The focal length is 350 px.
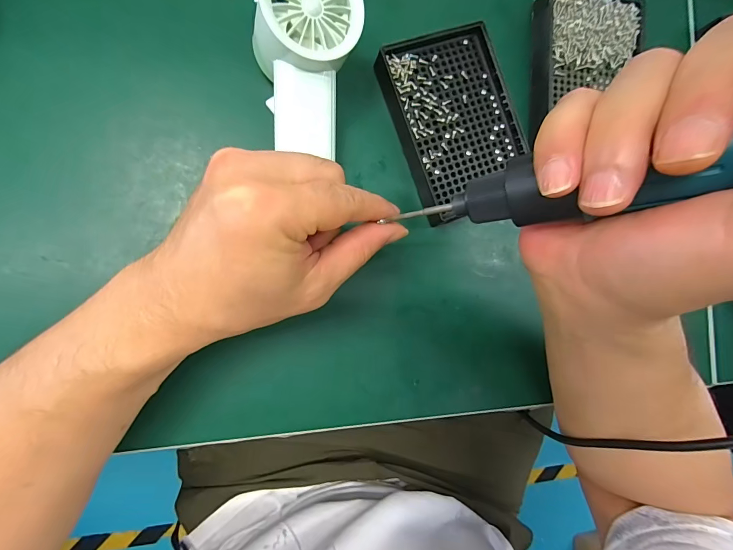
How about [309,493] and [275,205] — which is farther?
[309,493]

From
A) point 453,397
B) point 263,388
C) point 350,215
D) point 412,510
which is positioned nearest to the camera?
point 350,215

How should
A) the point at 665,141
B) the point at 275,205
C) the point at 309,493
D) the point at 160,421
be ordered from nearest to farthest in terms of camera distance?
the point at 665,141 → the point at 275,205 → the point at 160,421 → the point at 309,493

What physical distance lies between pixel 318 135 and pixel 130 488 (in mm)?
1181

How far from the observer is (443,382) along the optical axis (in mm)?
282

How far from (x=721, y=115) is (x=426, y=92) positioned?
0.206 meters

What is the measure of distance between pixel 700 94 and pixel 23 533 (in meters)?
0.337

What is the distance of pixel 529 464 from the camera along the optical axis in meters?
0.458

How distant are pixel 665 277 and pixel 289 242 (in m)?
0.136

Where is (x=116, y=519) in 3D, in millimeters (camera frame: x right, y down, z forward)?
(-672, 656, 945)

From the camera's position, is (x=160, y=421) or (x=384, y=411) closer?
(x=160, y=421)

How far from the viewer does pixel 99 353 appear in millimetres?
159

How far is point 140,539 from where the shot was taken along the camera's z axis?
3.095ft

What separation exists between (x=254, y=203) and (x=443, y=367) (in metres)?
0.206

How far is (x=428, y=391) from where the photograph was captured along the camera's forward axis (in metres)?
0.280

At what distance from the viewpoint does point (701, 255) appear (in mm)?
106

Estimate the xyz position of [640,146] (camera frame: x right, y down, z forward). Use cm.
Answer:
(8.5, -4.0, 10.9)

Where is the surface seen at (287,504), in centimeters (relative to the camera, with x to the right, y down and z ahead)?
(-8.6, 25.0, 38.2)

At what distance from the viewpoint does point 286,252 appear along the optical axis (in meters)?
0.149

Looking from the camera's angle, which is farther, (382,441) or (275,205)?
(382,441)

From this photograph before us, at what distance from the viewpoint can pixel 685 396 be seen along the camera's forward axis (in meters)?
0.196

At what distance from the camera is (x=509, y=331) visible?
11.20 inches

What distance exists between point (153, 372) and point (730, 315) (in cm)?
47.2
